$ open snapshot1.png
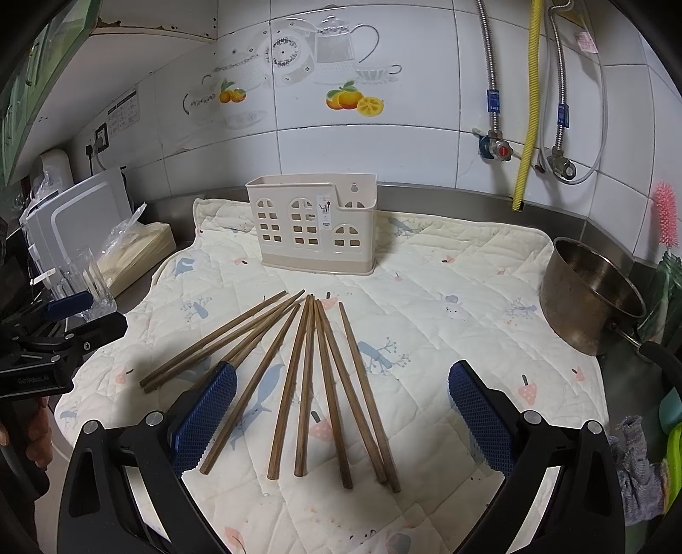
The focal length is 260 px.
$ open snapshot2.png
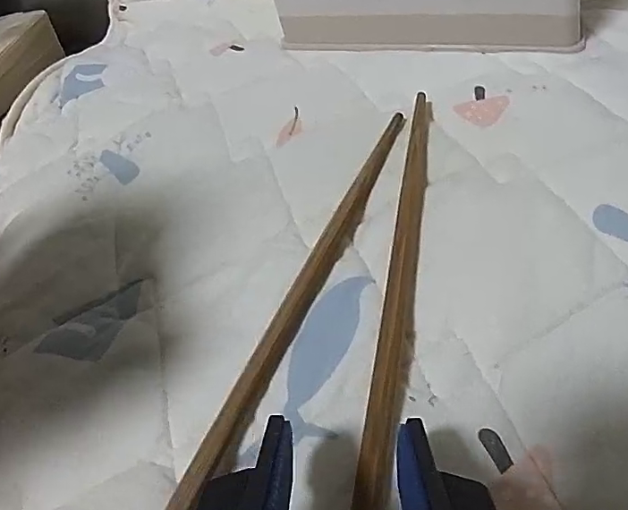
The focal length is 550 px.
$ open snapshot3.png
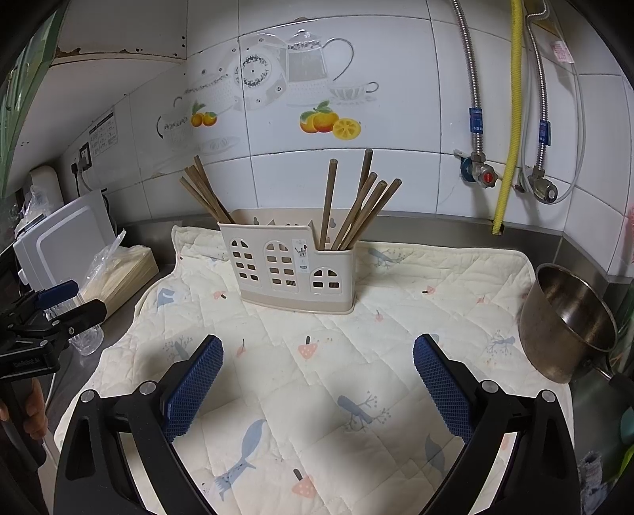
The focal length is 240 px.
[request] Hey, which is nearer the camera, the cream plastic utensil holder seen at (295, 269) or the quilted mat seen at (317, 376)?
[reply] the quilted mat
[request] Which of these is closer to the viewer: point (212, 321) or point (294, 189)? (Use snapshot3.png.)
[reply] point (212, 321)
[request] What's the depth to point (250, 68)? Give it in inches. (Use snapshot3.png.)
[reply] 12.0 inches
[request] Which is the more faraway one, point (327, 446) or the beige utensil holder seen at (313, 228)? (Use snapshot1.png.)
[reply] the beige utensil holder seen at (313, 228)
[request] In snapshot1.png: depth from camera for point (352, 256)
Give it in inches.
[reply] 15.2 inches
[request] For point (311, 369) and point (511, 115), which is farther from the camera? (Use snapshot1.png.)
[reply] point (511, 115)
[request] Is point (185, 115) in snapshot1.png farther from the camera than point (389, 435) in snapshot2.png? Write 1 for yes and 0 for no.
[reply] 1
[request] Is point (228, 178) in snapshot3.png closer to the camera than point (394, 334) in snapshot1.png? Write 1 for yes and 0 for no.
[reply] 0
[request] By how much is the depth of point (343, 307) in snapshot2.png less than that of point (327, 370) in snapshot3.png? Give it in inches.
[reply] 4.0 inches
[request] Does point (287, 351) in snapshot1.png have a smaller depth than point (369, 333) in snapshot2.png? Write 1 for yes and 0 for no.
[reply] 0
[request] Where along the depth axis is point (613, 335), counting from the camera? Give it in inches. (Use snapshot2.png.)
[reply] 5.6 inches
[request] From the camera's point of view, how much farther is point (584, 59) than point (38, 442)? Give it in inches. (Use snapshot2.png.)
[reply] 3.8 inches
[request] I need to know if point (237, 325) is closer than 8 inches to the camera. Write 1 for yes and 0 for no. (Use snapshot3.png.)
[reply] 0
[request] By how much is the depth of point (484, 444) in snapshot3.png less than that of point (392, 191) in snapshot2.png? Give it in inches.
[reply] 6.9 inches
